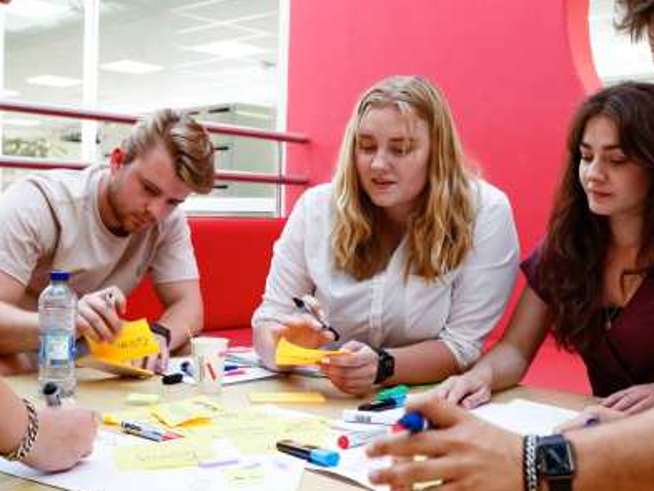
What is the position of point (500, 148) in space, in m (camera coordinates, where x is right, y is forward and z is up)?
(0.61, 2.87, 0.34)

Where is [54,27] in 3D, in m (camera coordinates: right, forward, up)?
(-3.76, 11.07, 3.00)

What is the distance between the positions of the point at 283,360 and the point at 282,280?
17.0 inches

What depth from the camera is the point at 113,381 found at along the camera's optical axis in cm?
157

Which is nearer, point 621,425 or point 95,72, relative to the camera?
point 621,425

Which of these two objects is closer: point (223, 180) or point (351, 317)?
point (351, 317)

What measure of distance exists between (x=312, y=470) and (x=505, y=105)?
2087mm

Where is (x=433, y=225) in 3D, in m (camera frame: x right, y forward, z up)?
(0.24, 1.82, 0.04)

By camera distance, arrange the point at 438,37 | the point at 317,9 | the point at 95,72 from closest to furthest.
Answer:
1. the point at 438,37
2. the point at 317,9
3. the point at 95,72

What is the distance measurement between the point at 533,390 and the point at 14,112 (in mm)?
1969

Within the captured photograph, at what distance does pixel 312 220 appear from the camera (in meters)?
1.95

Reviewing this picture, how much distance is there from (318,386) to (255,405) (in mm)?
226

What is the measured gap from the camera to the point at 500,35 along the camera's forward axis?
114 inches

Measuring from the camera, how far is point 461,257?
71.6 inches

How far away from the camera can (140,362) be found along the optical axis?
5.39 ft

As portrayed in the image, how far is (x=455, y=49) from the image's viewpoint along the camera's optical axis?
3044mm

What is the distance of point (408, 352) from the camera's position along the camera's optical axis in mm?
1653

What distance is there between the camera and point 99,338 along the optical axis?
60.1 inches

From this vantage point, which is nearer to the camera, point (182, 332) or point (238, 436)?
point (238, 436)

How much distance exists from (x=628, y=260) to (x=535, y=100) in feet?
3.84

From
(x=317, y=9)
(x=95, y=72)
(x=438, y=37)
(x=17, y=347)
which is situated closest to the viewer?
(x=17, y=347)

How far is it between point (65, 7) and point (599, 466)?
1048cm

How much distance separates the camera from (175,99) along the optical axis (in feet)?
42.3
